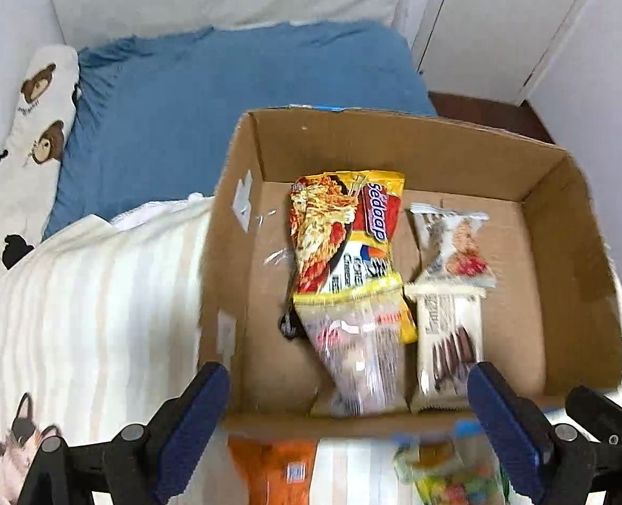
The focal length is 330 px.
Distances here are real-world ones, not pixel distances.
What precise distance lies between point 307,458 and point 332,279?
15.5cm

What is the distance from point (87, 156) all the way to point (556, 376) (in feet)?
3.860

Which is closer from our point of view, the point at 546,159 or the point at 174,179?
the point at 546,159

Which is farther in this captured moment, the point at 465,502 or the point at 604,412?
the point at 465,502

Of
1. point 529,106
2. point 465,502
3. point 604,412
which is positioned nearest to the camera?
point 604,412

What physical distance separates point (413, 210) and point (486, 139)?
0.107 m

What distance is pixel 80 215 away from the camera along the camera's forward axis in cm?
72.8

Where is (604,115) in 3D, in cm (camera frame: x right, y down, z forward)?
(150.9, -77.6, 107.9)

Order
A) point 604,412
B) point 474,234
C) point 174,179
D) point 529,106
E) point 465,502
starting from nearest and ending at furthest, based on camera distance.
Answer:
point 604,412, point 465,502, point 474,234, point 174,179, point 529,106

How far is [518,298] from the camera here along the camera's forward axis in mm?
297

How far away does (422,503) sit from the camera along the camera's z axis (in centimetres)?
22.3

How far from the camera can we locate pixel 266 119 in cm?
27.0

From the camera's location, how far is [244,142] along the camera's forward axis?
10.51 inches

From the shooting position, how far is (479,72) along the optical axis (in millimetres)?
1534

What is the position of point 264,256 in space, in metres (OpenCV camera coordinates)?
(-0.046, 0.003, 0.319)

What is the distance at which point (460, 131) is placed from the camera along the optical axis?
10.37 inches

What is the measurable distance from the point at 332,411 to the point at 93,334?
9.62 inches

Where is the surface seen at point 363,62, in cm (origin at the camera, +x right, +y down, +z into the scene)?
(16.5, -66.5, 98.9)

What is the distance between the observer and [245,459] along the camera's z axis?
225 millimetres

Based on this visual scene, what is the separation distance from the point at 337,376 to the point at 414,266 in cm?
14.4

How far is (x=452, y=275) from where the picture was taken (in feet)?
0.944

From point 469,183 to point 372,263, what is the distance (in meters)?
0.160
